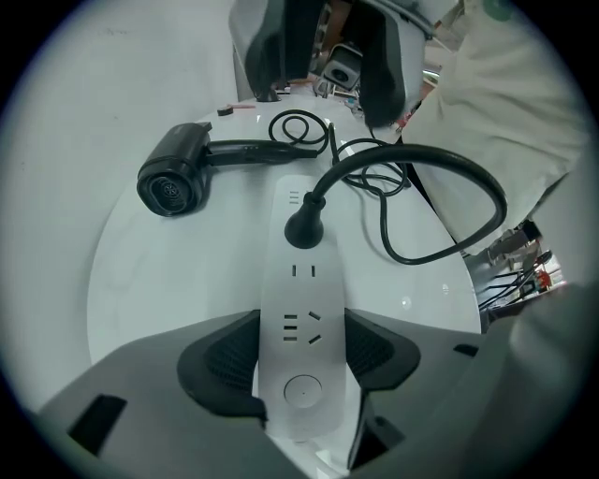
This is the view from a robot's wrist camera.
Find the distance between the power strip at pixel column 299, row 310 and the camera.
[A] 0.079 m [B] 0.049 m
[A]
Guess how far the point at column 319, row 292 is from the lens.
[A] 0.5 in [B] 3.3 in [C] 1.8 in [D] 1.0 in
[B]
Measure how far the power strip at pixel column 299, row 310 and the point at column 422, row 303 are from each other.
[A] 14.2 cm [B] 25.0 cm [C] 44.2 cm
[A]
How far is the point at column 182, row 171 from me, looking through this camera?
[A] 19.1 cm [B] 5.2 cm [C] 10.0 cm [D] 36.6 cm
[C]
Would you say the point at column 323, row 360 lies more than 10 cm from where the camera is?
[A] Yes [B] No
[B]
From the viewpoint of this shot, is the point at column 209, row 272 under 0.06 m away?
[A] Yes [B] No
[B]
